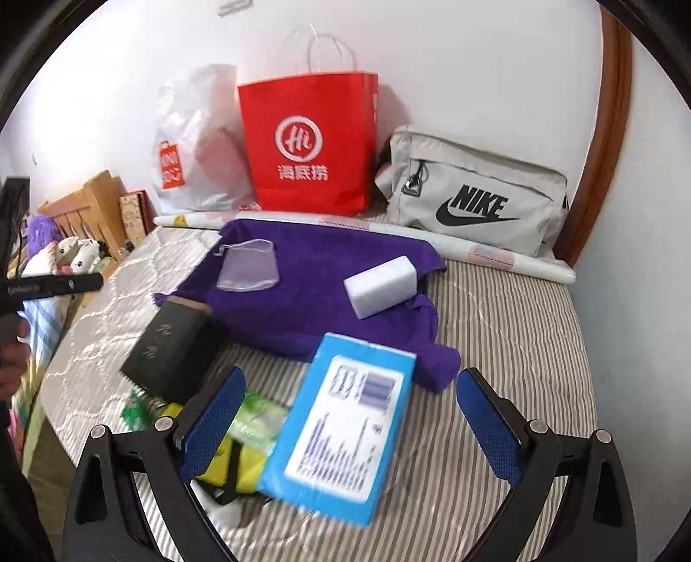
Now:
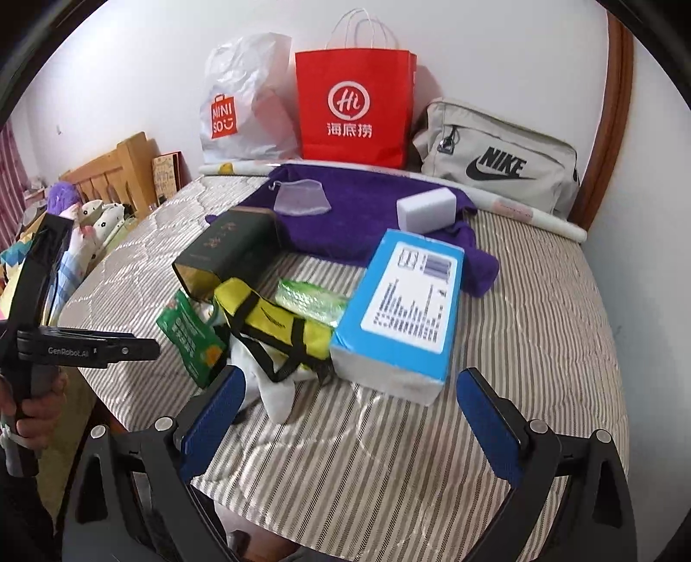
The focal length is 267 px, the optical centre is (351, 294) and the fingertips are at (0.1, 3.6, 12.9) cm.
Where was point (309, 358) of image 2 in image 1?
[242, 494]
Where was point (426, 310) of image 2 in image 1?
[355, 452]
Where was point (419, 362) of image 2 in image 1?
[342, 511]
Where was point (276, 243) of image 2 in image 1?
[216, 337]
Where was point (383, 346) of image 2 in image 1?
[306, 495]
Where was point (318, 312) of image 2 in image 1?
[252, 440]
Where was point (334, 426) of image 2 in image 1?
[280, 533]
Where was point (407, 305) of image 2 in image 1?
[334, 448]
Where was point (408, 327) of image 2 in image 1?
[333, 476]
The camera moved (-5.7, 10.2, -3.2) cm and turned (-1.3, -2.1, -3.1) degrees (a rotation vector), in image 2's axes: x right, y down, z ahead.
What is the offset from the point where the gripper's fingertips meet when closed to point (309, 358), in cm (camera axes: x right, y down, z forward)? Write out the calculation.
Match in image 1: (242, 494)
Lens distortion: too large to triangulate
Estimated depth ≈ 19.3 cm
Right of the camera = (x - centre x) · depth / focal length = (309 - 351) · 19.3 / 267 = -3.0 cm
Down from the camera = (y - centre y) · depth / focal length = (358 - 294) · 19.3 / 267 = 4.6 cm
From the fingertips = (right, down, depth) - fingertips = (-3.0, 4.6, 19.3) - (0.1, 3.6, 12.9) = (-3.1, 1.0, 6.4) cm
Would the fingertips close on that exact spot? no
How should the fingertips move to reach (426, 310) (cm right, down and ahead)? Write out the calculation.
Match in image 1: (355, 452)
Lens distortion: too large to triangulate
Estimated depth ≈ 20.8 cm
Right of the camera ≈ 6.0 cm
Down from the camera ≈ 1.3 cm
From the fingertips = (right, down, depth) - fingertips = (6.0, 1.3, 20.8) - (0.1, 3.6, 12.9) = (5.9, -2.3, 7.9) cm
Would the fingertips close on that exact spot? no
